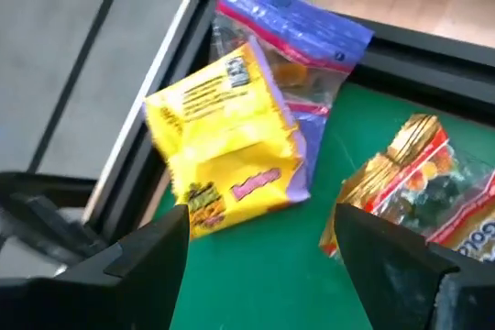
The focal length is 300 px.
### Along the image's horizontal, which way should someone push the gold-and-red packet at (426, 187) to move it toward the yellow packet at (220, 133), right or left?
left

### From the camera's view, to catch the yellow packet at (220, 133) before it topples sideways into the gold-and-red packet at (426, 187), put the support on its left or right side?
right

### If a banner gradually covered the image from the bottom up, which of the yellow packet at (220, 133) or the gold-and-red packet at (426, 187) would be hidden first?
the gold-and-red packet

